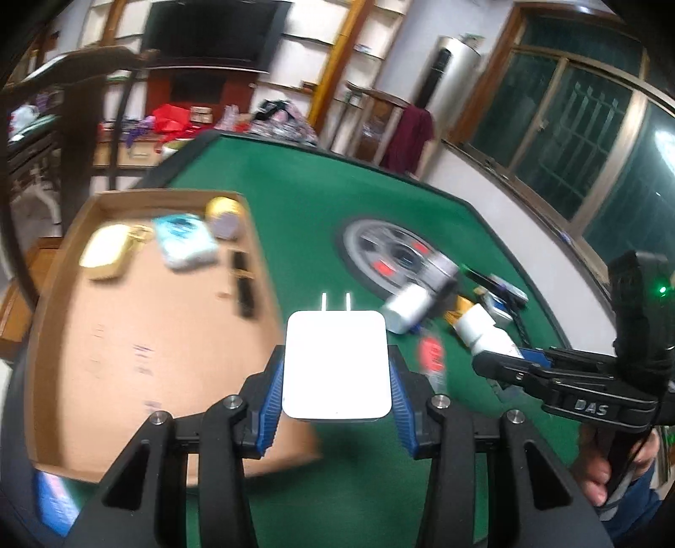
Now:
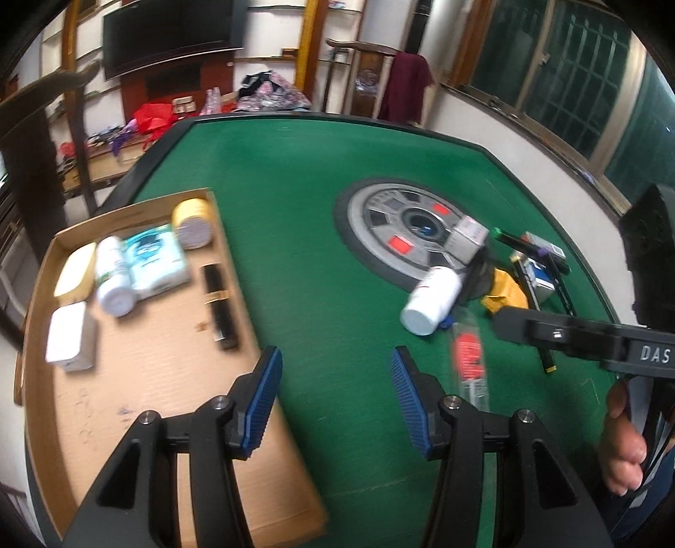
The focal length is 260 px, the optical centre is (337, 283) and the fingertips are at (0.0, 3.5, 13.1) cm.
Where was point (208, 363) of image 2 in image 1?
[228, 324]
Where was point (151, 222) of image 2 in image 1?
[186, 208]
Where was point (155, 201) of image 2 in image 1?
[191, 192]
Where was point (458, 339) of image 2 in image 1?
[424, 340]
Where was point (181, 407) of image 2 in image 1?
[196, 354]
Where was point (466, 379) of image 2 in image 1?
[430, 370]
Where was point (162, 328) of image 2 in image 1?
[188, 291]
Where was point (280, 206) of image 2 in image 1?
[290, 221]
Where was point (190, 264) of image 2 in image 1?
[217, 249]
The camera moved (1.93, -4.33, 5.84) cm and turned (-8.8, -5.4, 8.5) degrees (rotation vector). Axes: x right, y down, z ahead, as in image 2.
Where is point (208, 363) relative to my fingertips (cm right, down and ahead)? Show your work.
Same point in image 1: (228, 324)
Lens distortion: too large to triangulate
Depth ≈ 16.5 cm
Right of the camera ≈ -9.3 cm
Down from the camera ≈ 5.7 cm
Offset = (right, down, depth) − fingertips = (-9.3, 5.7, 16.5) − (0.0, 3.5, 13.1) = (-9.3, 2.2, 3.4) cm
Between the fingers? no
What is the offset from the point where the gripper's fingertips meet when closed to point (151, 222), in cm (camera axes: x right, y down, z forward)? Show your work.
Same point in image 1: (186, 208)
Lens distortion: too large to triangulate
Depth ≈ 21.7 cm
Right of the camera ≈ -19.5 cm
Down from the camera ≈ -6.5 cm
Offset = (right, down, depth) − fingertips = (-19.5, -6.5, 21.7) − (0.0, 3.5, 13.1) = (-19.5, -10.0, 8.6) cm
Between the fingers? no
